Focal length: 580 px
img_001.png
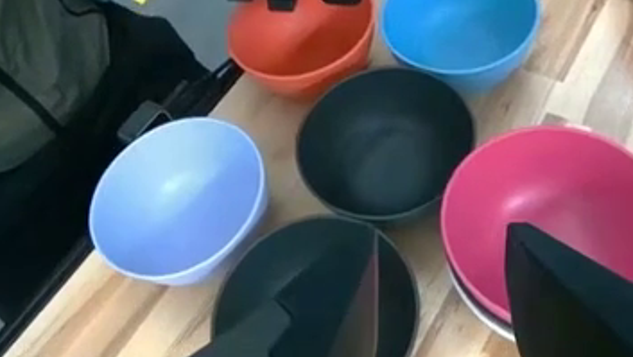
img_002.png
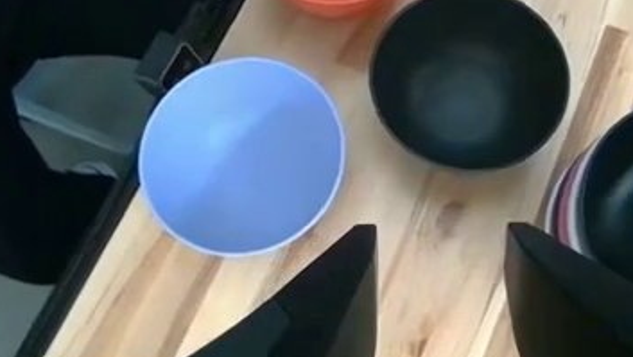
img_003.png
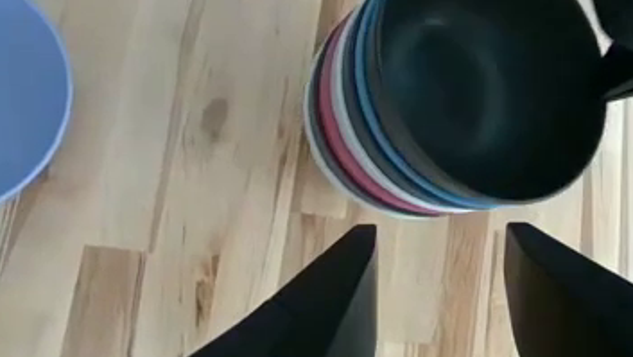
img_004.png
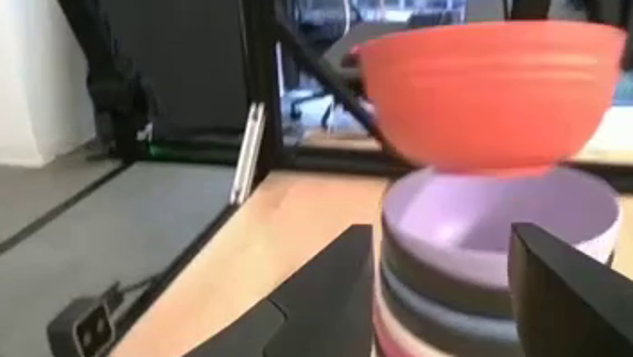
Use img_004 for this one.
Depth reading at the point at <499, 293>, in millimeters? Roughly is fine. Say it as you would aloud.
three hundred eleven millimetres
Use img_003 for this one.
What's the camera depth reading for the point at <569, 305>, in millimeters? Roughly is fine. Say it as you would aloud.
seventy-two millimetres
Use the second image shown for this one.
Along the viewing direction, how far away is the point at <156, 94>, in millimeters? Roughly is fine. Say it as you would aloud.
four hundred ninety-two millimetres
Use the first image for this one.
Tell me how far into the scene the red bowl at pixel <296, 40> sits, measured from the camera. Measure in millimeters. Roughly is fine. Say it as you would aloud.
six hundred twenty-seven millimetres
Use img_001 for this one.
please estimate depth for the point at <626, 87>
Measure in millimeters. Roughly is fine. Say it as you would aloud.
five hundred twenty-four millimetres
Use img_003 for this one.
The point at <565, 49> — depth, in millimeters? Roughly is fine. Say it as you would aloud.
three hundred forty-two millimetres
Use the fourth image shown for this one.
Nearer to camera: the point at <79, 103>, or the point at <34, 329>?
the point at <34, 329>
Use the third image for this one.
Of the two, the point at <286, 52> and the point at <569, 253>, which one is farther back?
the point at <286, 52>
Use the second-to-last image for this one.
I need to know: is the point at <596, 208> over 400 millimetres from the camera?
yes
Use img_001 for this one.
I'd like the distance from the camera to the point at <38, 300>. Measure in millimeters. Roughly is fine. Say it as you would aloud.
five hundred seventy-four millimetres
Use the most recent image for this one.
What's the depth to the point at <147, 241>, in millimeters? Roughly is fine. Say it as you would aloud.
two thousand five hundred thirty-five millimetres
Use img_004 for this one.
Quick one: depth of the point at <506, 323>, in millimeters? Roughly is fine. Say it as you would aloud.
three hundred nineteen millimetres
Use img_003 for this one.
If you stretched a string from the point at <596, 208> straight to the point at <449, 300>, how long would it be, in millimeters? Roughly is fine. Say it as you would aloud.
one hundred seventy millimetres
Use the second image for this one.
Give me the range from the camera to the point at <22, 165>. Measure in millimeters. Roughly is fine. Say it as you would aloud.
seven hundred forty-two millimetres
